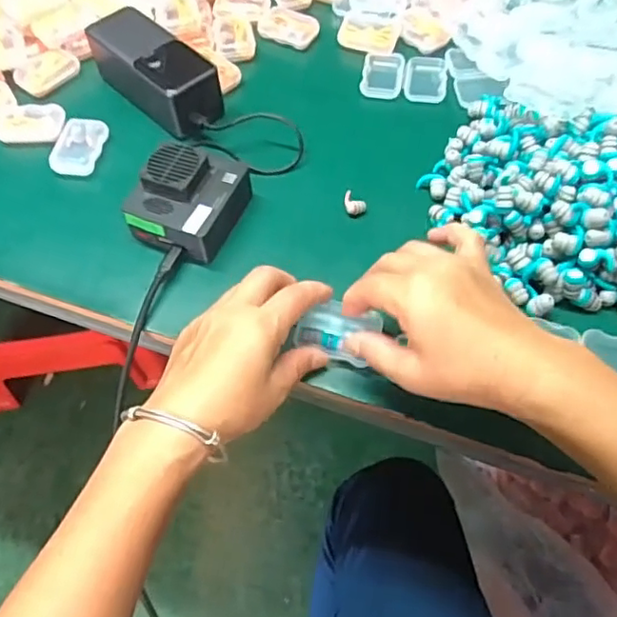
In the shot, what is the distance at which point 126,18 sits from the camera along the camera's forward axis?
21.19 inches

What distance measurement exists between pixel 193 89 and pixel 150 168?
3.72 inches

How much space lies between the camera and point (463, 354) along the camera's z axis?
313 mm

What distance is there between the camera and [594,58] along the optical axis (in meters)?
0.505

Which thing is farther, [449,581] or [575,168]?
[449,581]

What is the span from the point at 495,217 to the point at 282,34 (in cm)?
30.1

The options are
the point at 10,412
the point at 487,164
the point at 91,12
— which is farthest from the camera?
the point at 10,412

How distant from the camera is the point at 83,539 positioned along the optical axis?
0.957 feet

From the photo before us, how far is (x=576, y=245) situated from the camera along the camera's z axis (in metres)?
0.414

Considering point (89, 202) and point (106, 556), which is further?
point (89, 202)

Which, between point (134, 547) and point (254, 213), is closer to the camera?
point (134, 547)

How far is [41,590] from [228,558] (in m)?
0.835

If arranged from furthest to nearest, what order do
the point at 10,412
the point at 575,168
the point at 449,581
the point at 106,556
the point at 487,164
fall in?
the point at 10,412
the point at 449,581
the point at 487,164
the point at 575,168
the point at 106,556

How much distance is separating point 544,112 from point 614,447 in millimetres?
280

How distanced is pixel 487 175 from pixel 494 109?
0.285 ft

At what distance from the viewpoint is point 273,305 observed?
0.363 m

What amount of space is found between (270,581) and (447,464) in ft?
1.340

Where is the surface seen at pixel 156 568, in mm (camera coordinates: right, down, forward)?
(-269, 461, 1069)

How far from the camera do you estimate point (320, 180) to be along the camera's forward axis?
1.688 ft

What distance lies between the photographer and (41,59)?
558 millimetres

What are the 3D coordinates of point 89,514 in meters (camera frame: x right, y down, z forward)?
(-0.109, 0.102, 0.300)

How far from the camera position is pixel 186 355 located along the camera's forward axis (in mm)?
351

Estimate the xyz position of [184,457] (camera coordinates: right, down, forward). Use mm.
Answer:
(-65, 78, 315)
